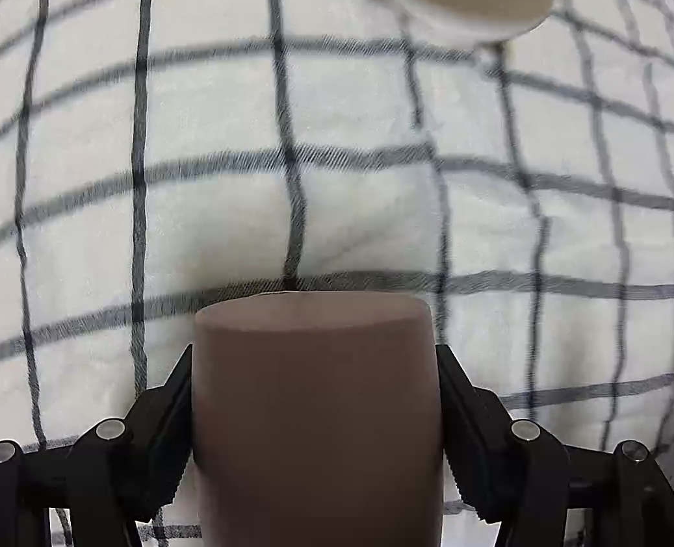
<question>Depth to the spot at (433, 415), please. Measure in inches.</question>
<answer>3.4</answer>
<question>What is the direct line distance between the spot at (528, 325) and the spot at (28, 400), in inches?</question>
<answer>8.9</answer>
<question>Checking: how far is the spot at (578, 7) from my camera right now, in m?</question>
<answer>0.164</answer>
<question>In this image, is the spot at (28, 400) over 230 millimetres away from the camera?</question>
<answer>no</answer>
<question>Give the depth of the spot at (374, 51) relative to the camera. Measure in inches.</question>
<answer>5.9</answer>
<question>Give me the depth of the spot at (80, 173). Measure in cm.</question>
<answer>13.7</answer>
